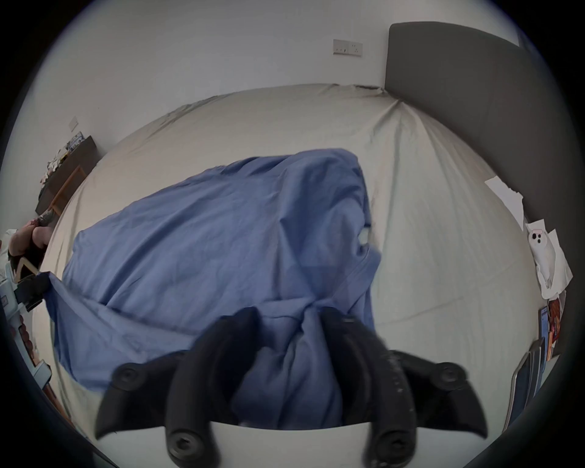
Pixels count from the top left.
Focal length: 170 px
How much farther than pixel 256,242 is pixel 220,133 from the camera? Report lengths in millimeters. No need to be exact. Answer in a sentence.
The additional distance from the camera to pixel 220,133, beyond pixel 256,242, is 187mm.

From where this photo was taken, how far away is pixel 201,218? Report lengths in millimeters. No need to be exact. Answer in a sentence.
Pixel 201,218 has a depth from the camera of 192mm.

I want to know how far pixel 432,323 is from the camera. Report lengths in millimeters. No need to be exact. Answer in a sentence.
Measured from the camera, pixel 432,323 is 114mm away.

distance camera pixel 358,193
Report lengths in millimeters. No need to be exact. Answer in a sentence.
Pixel 358,193 is at a depth of 182mm.

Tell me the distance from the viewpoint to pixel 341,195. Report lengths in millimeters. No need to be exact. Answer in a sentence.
The camera is separated from pixel 341,195 by 180mm.

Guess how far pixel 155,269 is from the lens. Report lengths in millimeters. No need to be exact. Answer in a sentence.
The camera is separated from pixel 155,269 by 158mm.

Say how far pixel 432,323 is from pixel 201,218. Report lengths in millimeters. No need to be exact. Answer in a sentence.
The vector from pixel 432,323 to pixel 201,218 has a length of 278mm.

